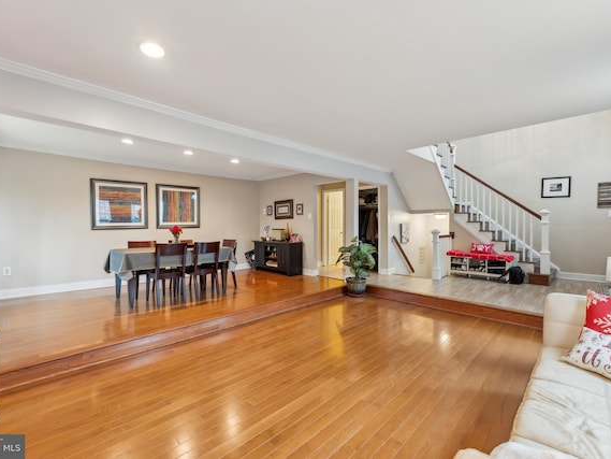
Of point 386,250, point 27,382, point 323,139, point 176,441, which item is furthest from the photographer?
point 386,250

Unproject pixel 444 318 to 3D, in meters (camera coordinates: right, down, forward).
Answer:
(1.85, 1.19, 3.98)

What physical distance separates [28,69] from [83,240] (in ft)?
11.6

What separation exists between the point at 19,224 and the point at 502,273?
8.12 metres

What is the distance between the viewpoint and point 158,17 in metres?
1.68

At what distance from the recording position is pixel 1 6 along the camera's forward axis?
1.56m

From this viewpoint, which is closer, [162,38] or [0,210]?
[162,38]

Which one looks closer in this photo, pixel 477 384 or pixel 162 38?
pixel 162 38

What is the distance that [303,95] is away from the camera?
2753mm

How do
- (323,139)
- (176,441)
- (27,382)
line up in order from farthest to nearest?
(323,139) > (27,382) > (176,441)

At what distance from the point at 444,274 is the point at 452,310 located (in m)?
2.06

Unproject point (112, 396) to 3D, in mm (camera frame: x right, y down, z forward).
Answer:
(-1433, 1232, 2096)

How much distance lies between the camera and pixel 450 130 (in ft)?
12.5

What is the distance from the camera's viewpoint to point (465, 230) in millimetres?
6238

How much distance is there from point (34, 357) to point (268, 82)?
3.04 m

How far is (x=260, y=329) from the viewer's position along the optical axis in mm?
3492

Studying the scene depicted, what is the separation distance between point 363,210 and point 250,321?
471 cm

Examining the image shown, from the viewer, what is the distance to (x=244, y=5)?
161 cm

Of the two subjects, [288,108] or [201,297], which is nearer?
[288,108]

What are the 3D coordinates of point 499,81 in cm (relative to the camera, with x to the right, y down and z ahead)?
(167, -127, 257)

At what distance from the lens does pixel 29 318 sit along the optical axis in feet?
10.9

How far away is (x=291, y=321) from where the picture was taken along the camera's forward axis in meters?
3.76

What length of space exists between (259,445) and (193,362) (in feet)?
4.07
